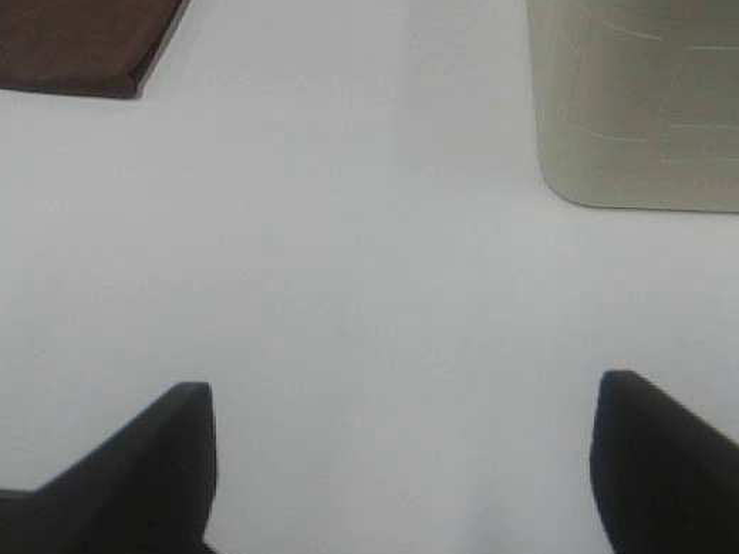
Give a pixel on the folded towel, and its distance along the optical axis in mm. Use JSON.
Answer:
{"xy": [64, 6], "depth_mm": 506}

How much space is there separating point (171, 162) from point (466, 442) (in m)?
0.244

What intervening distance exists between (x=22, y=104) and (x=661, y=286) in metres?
0.407

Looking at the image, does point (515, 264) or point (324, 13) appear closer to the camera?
point (515, 264)

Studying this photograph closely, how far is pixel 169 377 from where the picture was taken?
356 millimetres

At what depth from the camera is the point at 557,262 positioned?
38.1cm

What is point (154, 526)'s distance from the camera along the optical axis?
9.6cm

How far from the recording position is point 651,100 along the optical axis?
0.318m

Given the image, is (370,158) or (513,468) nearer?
(513,468)

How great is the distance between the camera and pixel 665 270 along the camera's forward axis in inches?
14.74

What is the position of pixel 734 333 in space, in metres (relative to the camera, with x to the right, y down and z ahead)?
(0.182, 0.028, 0.352)

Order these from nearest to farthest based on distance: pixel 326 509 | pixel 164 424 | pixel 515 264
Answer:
1. pixel 164 424
2. pixel 326 509
3. pixel 515 264

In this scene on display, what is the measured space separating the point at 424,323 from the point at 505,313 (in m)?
0.042

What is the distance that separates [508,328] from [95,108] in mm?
299

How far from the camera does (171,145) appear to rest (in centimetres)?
44.3

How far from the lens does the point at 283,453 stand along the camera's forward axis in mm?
332

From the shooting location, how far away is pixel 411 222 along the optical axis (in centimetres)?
40.1

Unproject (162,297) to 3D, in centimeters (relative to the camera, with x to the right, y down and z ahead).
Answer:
(-10.9, 1.1, 38.2)
